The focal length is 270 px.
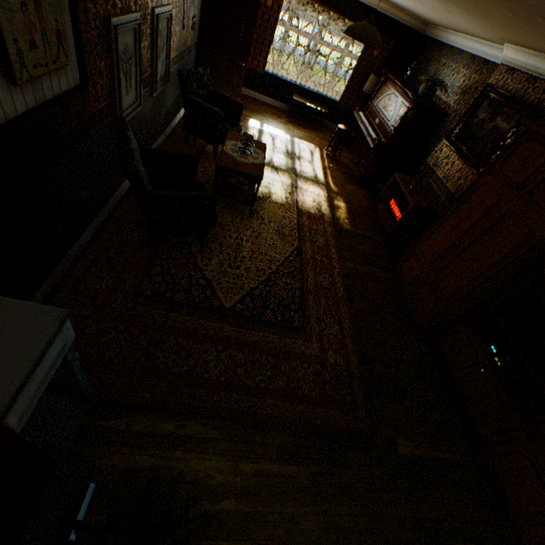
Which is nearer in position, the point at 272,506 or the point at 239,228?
the point at 272,506

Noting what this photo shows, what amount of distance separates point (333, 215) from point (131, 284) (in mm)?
3970

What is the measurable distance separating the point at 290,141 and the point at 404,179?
319cm

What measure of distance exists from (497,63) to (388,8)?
393 centimetres

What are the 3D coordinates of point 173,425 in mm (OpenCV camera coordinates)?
(-842, 1297, 2312)

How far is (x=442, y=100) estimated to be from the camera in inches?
242

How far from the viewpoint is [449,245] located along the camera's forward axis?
12.5 ft

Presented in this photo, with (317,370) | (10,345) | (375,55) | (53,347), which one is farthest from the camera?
(375,55)

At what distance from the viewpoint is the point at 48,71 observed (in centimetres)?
183

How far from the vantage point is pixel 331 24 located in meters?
59.2

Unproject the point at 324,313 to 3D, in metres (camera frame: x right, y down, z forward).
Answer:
(0.69, 0.55, 3.64)

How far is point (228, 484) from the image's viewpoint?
7.14ft

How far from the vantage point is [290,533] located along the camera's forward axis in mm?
2105

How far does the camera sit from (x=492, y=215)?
331 cm

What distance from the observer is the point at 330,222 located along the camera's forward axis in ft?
17.1

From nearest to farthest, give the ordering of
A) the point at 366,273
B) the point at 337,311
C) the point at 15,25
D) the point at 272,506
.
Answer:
the point at 15,25
the point at 272,506
the point at 337,311
the point at 366,273

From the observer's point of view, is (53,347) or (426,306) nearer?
(53,347)

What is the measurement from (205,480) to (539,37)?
5.38 metres

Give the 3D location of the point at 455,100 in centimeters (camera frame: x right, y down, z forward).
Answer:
(385, -364, 575)

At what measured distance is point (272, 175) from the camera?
5684 mm

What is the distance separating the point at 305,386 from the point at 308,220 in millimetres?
3070

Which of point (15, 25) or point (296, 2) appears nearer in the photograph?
point (15, 25)

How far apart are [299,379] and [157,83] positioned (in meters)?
4.49
